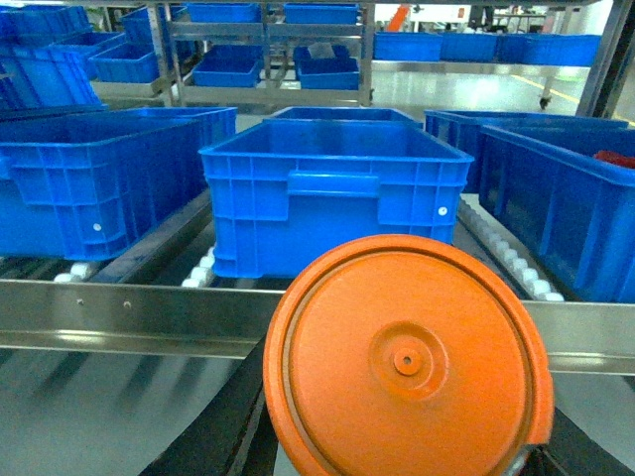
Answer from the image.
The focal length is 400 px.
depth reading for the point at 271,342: 3 in.
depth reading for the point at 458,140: 36 in.
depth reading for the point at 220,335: 19 in.
